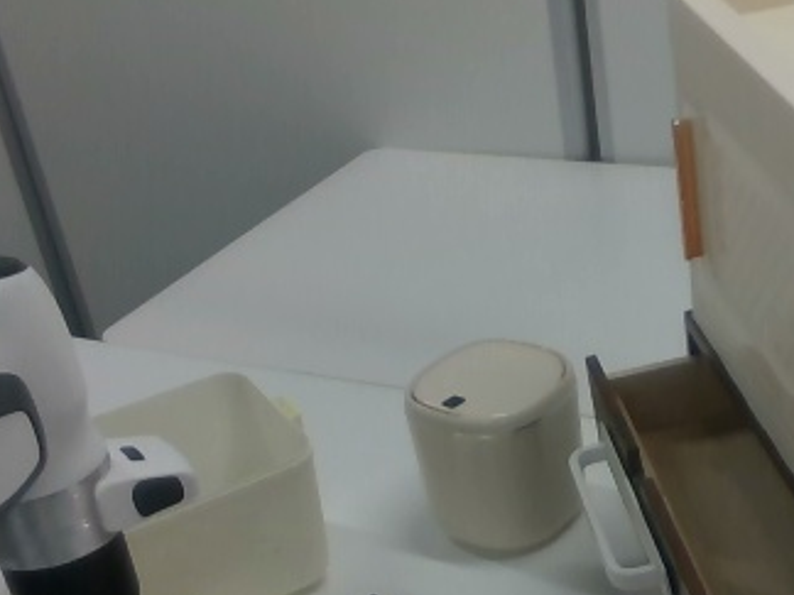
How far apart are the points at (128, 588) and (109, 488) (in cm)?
7.8
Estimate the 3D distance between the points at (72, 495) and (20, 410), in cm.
8.2
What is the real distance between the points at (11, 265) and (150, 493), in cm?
16.2
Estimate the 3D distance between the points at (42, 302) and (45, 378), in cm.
4.2
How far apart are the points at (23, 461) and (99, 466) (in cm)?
8.1
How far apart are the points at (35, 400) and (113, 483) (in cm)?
7.9
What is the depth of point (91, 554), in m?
0.908
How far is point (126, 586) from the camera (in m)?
0.927
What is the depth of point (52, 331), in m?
0.836
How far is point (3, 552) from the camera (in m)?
0.875
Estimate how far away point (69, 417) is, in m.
0.856
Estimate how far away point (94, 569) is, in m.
0.900
